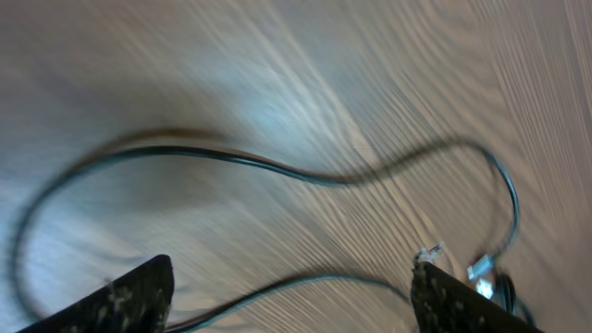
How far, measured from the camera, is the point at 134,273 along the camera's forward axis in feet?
0.25

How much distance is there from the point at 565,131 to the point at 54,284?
0.45 m

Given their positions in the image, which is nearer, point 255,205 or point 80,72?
point 80,72

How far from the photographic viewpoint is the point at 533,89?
27.1 centimetres

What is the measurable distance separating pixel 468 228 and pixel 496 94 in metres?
0.13

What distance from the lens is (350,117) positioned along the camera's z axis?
0.21 m

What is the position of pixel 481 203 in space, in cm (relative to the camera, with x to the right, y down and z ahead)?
(18.0, 3.5, 29.0)

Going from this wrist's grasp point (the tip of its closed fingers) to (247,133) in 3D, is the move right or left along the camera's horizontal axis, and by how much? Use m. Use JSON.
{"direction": "left", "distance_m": 0.030}

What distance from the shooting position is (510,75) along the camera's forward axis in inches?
10.08

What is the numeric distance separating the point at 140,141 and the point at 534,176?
36.3 cm

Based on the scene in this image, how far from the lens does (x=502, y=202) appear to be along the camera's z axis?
30.2 cm

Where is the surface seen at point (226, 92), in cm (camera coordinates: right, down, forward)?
(-4.2, -4.5, 17.8)

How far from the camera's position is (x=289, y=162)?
20.5cm

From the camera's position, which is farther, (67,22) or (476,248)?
(476,248)

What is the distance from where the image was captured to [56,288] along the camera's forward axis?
0.17 m

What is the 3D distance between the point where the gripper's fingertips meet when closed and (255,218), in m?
0.12

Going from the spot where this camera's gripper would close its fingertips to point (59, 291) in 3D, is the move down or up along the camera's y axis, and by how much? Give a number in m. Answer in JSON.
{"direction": "down", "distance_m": 0.040}

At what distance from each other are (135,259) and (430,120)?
234 millimetres

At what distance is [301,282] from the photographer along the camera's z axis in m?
0.24

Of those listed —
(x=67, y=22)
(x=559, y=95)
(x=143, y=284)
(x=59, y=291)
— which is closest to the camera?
(x=143, y=284)

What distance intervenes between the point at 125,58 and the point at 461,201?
286 mm

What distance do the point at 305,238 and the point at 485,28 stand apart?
21.5 cm

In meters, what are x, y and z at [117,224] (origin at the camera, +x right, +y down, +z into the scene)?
(-0.107, 0.034, 0.177)

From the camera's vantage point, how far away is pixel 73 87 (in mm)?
151

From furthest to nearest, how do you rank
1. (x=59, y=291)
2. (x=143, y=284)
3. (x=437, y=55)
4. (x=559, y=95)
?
(x=559, y=95)
(x=437, y=55)
(x=59, y=291)
(x=143, y=284)

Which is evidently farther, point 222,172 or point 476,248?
point 476,248

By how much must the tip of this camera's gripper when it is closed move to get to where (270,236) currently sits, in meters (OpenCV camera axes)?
(-0.018, 0.016, 0.122)
